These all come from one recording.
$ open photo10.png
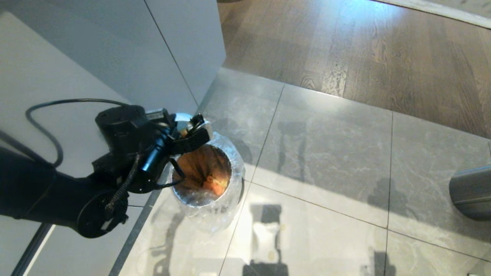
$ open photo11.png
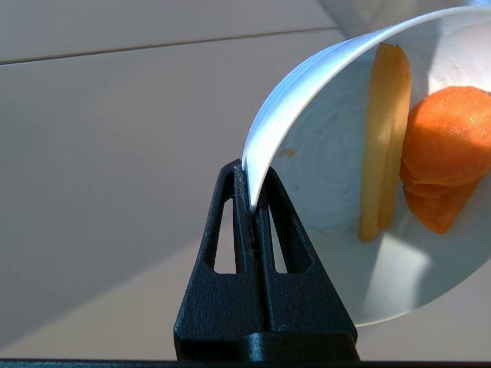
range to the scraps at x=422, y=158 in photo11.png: 14.3 cm.
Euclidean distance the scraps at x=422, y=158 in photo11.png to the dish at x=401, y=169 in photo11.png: 1.6 cm.
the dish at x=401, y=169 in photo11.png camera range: 15.8 cm.
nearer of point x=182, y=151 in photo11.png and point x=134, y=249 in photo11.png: Point x=134, y=249 in photo11.png.
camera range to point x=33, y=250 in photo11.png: 21.1 cm.
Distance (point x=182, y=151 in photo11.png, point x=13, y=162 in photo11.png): 12.9 cm.
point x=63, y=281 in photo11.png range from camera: 21.2 cm.
